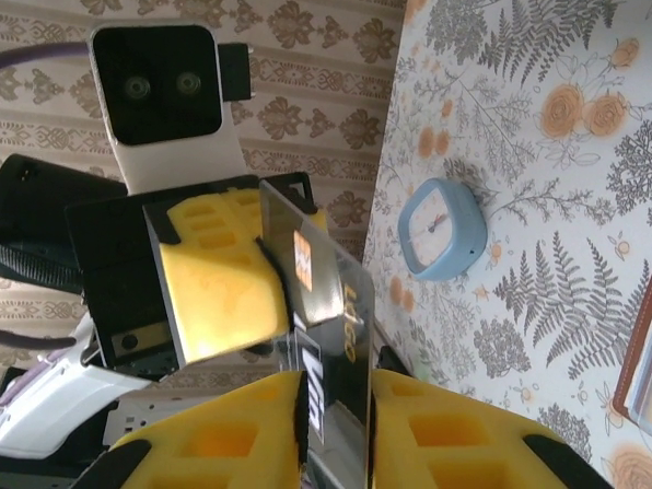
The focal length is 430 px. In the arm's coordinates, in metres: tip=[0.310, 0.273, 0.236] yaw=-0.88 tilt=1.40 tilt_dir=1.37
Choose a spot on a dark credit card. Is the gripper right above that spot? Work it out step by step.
Dark credit card: pixel (329, 282)
Where the gripper would land: (338, 388)
Error right in the picture ≈ 0.023 m (measured parallel to the ground, though from here the point appears left of the landing spot)
Error up in the picture ≈ 0.016 m
Picture right, in the arm's axes = (cos(yaw), sin(yaw)) = (cos(-0.88), sin(-0.88)) = (0.637, -0.771)
Picture up, in the arm's axes = (-sin(yaw), cos(yaw)) = (0.771, 0.637)
Move = error right · picture right + error up · picture up = 0.023 · (0.637, -0.771) + 0.016 · (0.771, 0.637) = (0.027, -0.008) m
Target = tip + move = (0.310, 0.273) + (0.027, -0.008) = (0.337, 0.265) m
Distance to move = √(0.027² + (-0.008)²) = 0.028 m
Lined up (within 0.02 m)? 0.028 ≥ 0.02, so no
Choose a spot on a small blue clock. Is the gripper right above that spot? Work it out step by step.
Small blue clock: pixel (443, 226)
Where the gripper would land: (338, 388)
Error right in the picture ≈ -0.239 m (measured parallel to the ground, though from here the point appears right of the landing spot)
Error up in the picture ≈ 0.166 m
Picture right, in the arm's axes = (cos(yaw), sin(yaw)) = (cos(-0.88), sin(-0.88)) = (0.637, -0.771)
Picture up, in the arm's axes = (-sin(yaw), cos(yaw)) = (0.771, 0.637)
Move = error right · picture right + error up · picture up = -0.239 · (0.637, -0.771) + 0.166 · (0.771, 0.637) = (-0.024, 0.290) m
Target = tip + move = (0.310, 0.273) + (-0.024, 0.290) = (0.286, 0.563) m
Distance to move = √((-0.024)² + 0.290²) = 0.291 m
Lined up (within 0.02 m)? 0.291 ≥ 0.02, so no
